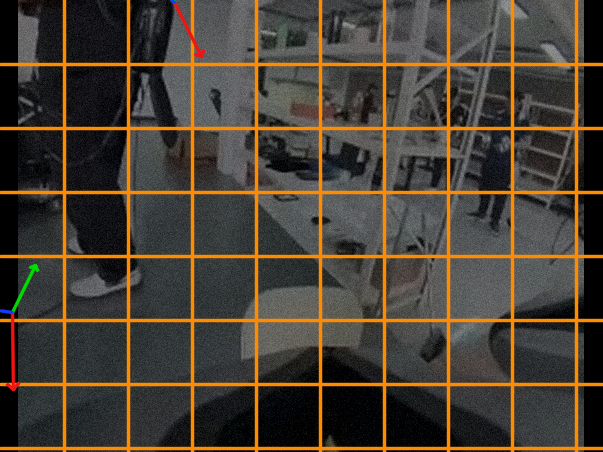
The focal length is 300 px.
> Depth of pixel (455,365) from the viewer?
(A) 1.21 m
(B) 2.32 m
A
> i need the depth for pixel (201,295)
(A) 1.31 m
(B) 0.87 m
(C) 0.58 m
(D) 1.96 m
A
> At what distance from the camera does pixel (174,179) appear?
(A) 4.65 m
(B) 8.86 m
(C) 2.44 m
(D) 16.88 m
C
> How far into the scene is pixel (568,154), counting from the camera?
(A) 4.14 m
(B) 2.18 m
A
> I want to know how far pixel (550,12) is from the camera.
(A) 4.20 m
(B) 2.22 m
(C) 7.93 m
B
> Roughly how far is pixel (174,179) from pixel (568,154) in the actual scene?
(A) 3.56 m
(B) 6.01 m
B
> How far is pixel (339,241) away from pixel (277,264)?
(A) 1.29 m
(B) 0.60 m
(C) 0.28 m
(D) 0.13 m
B
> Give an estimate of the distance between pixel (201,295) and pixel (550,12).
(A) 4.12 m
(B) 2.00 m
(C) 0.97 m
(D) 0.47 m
A
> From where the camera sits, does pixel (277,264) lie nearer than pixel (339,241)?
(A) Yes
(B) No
A
